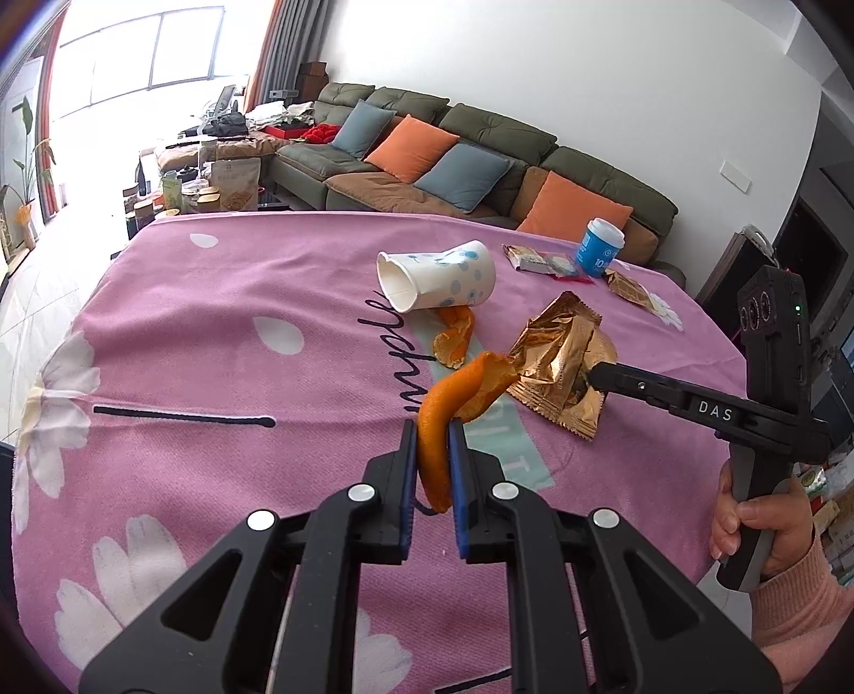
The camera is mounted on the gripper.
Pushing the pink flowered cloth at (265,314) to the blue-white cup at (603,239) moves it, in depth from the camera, farther
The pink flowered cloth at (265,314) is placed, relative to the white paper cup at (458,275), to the left in this shot.
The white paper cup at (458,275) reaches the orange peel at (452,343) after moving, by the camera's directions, 0.004 metres left, 0.046 metres down and 0.002 metres back.
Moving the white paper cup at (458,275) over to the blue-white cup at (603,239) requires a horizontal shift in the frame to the right.
